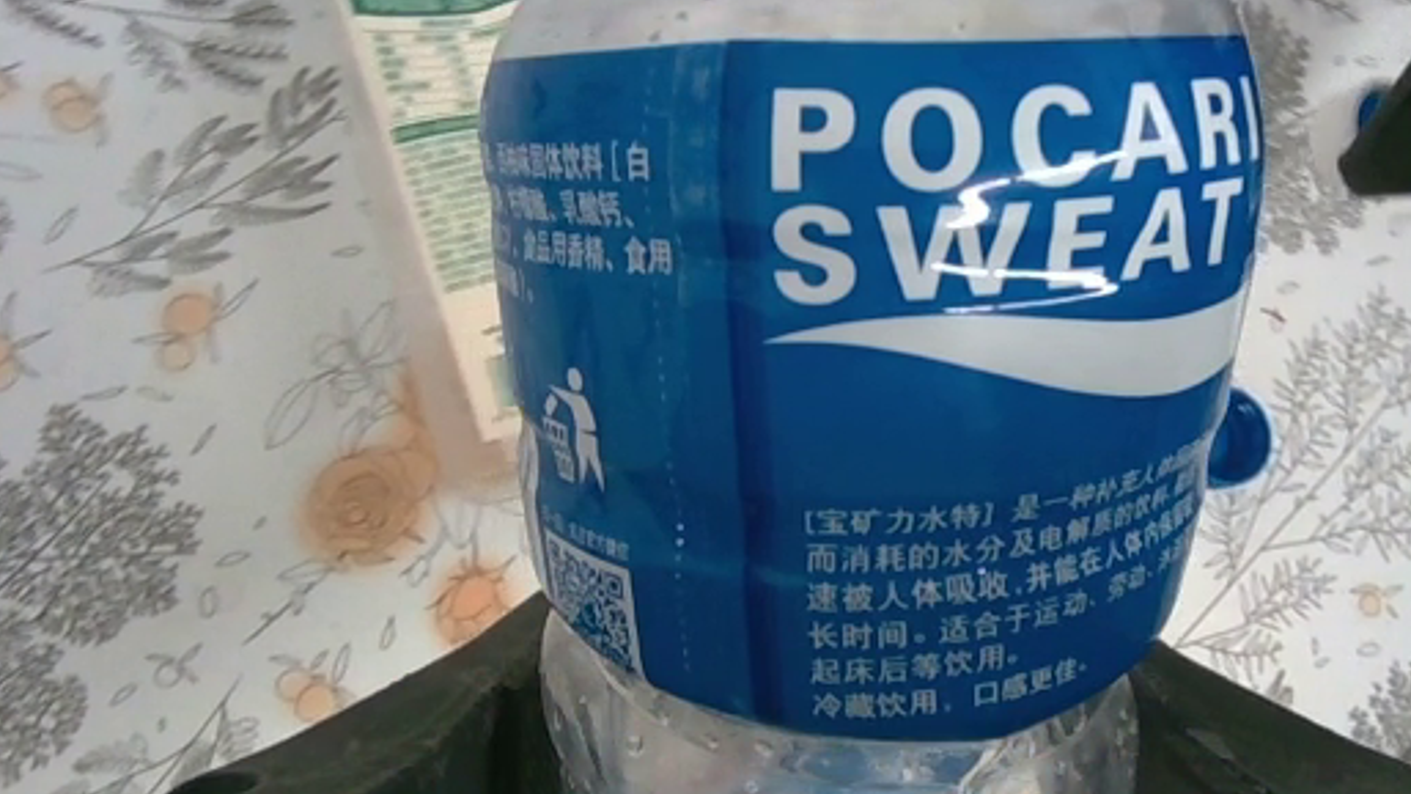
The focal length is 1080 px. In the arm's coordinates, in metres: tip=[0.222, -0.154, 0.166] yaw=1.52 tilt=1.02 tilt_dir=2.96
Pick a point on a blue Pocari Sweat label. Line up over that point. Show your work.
Blue Pocari Sweat label: at (871, 320)
Where the gripper would land: (830, 588)
Offset right in the picture ≈ -0.015 m (as if seen from straight overhead; perspective puts the point's pixel right of the landing spot)
Offset up in the picture ≈ 0.015 m
Picture right, in the arm's axes = (cos(yaw), sin(yaw)) = (cos(1.52), sin(1.52)) = (0.051, 0.999)
Picture up, in the arm's axes = (-sin(yaw), cos(yaw)) = (-0.999, 0.051)
Move = offset right × picture right + offset up × picture up = -0.015 × (0.051, 0.999) + 0.015 × (-0.999, 0.051) = (-0.016, -0.014) m
Target = tip + move = (0.222, -0.154) + (-0.016, -0.014) = (0.206, -0.168) m
Length of the move = √((-0.016)² + (-0.014)²) = 0.021 m
Lined up already (within 0.02 m)? 0.021 ≥ 0.02, so no
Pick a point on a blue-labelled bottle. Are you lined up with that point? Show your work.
Blue-labelled bottle: at (877, 146)
Where the gripper would land: (830, 588)
Offset right in the picture ≈ -0.015 m (as if seen from straight overhead; perspective puts the point's pixel right of the landing spot)
Offset up in the picture ≈ 0.024 m
Picture right, in the arm's axes = (cos(yaw), sin(yaw)) = (cos(1.52), sin(1.52)) = (0.051, 0.999)
Picture up, in the arm's axes = (-sin(yaw), cos(yaw)) = (-0.999, 0.051)
Move = offset right × picture right + offset up × picture up = -0.015 × (0.051, 0.999) + 0.024 × (-0.999, 0.051) = (-0.025, -0.014) m
Target = tip + move = (0.222, -0.154) + (-0.025, -0.014) = (0.197, -0.168) m
Length of the move = √((-0.025)² + (-0.014)²) = 0.029 m
Lined up (within 0.02 m)? 0.029 ≥ 0.02, so no
